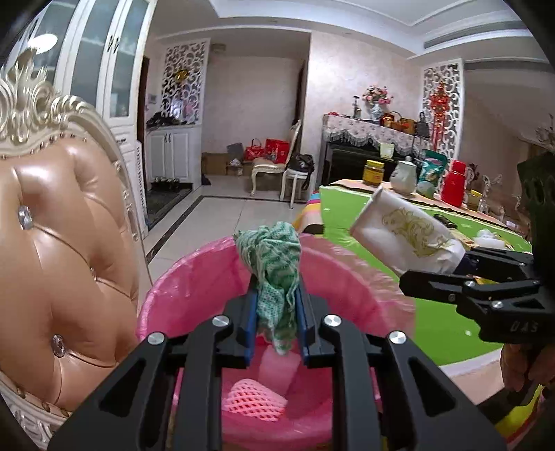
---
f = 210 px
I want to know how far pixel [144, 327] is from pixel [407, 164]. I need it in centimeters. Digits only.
99.5

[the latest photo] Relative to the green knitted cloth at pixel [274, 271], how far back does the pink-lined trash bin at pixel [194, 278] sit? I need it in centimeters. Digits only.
12.5

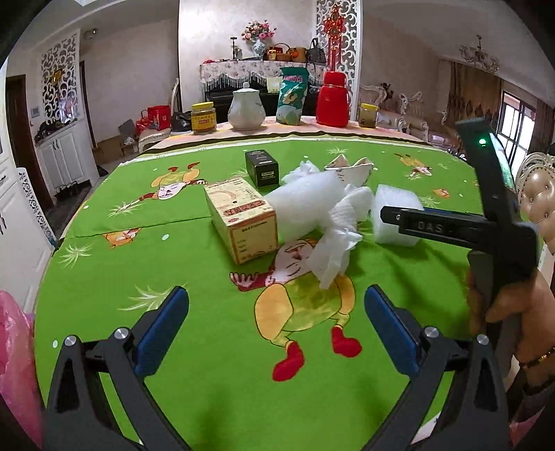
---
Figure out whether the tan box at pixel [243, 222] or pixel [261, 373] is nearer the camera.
pixel [261, 373]

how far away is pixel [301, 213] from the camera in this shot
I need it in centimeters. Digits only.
19.5

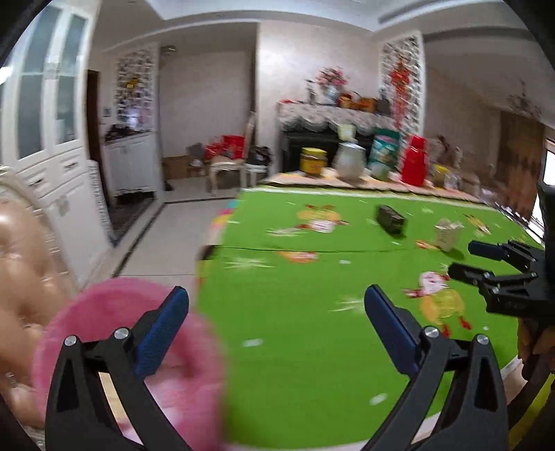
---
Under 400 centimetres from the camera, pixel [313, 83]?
Yes.

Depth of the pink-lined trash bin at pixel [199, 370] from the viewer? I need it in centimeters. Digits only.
14.0

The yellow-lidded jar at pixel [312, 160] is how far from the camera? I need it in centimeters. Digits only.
79.9

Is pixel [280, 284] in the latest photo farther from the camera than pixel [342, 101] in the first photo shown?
No.

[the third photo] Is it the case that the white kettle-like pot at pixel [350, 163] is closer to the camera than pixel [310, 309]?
No.

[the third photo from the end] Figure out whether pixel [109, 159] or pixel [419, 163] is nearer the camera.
pixel [109, 159]

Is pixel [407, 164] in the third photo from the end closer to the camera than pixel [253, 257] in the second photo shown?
No.

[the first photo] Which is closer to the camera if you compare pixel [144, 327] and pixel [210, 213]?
pixel [144, 327]

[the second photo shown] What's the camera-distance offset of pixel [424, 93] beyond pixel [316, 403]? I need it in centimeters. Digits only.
293.0

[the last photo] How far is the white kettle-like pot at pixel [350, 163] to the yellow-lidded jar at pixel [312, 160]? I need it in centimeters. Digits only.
15.0

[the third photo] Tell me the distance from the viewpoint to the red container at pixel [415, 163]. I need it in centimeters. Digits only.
80.2

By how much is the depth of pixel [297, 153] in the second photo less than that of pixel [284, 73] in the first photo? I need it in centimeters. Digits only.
267.8

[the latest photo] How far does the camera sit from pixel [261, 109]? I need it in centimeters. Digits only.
241.9

